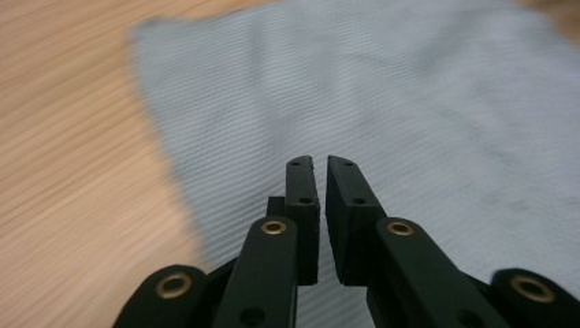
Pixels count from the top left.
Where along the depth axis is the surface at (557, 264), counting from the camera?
Looks like 6.6 in.
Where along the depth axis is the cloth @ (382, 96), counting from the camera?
Looks like 8.3 in.
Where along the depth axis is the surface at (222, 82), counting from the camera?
Looks like 8.1 in.
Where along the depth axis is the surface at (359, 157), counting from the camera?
Looks like 7.5 in.
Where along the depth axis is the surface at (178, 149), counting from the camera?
Looks like 7.2 in.
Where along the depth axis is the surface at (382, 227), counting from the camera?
Looks like 2.7 in.
